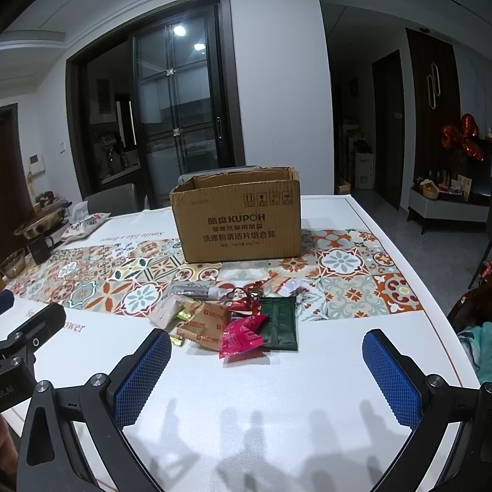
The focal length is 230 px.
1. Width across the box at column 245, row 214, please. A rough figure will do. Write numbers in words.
two hundred twenty-nine millimetres
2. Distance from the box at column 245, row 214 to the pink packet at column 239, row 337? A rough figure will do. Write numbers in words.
two hundred twenty-one millimetres
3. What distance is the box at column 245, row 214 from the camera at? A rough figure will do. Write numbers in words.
three hundred ninety-nine millimetres
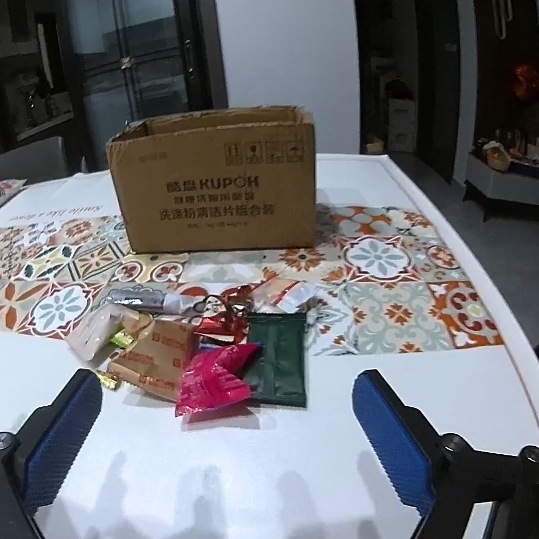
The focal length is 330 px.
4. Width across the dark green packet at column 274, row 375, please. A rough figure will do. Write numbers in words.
forty-two millimetres
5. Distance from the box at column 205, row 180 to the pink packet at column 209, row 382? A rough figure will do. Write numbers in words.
two hundred twenty-one millimetres
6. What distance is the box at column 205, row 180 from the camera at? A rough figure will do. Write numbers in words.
three hundred fifty-two millimetres
